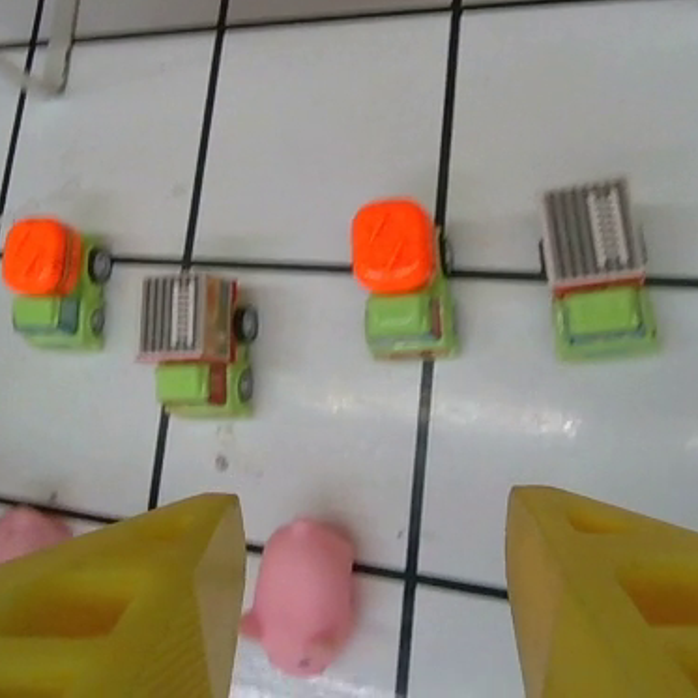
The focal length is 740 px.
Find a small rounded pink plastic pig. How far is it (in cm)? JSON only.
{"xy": [302, 614], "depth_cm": 22.2}
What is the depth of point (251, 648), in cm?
25.0
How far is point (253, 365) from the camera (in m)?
0.272
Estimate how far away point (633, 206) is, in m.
0.239
